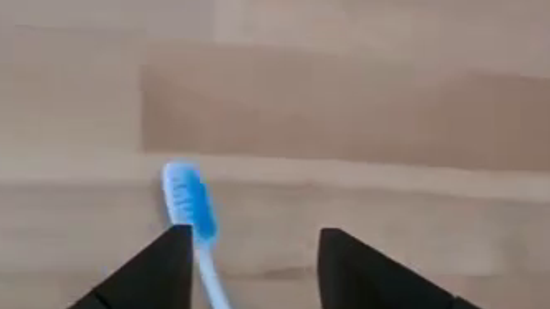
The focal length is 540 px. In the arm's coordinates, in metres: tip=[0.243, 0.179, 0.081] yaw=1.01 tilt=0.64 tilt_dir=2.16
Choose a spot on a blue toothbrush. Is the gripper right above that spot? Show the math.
Blue toothbrush: pixel (217, 289)
Going straight down, the gripper lands at: (162, 262)
Offset right in the image ≈ 0.020 m
Offset up in the image ≈ -0.010 m
Image right, in the arm's axes = (cos(yaw), sin(yaw)) = (cos(1.01), sin(1.01)) = (0.532, 0.847)
Image up, in the arm's axes = (-sin(yaw), cos(yaw)) = (-0.847, 0.532)
Move = offset right * image right + offset up * image up = 0.020 * (0.532, 0.847) + (-0.010) * (-0.847, 0.532) = (0.019, 0.012) m
New position = tip + move = (0.243, 0.179) + (0.019, 0.012) = (0.262, 0.191) m
Distance to move = sqrt(0.019^2 + 0.012^2) = 0.022 m
Lined up (within 0.02 m)? 0.022 >= 0.02, so no
